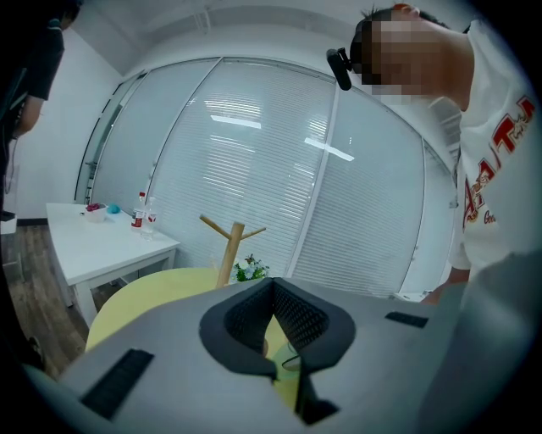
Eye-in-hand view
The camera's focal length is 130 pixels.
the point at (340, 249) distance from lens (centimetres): 75.4
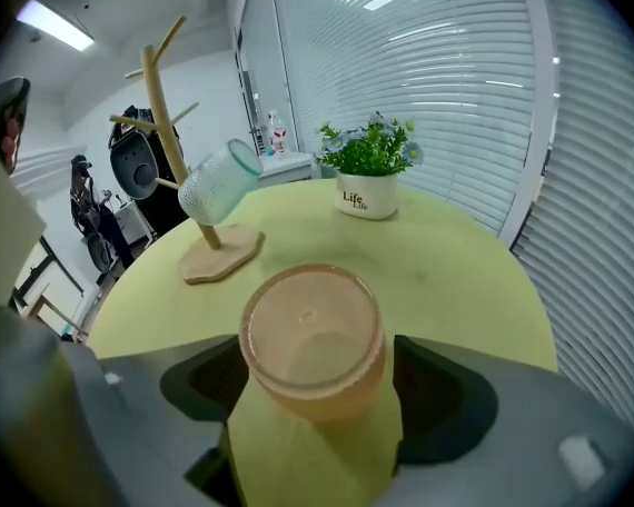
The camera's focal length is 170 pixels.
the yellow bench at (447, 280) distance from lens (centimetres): 17.2
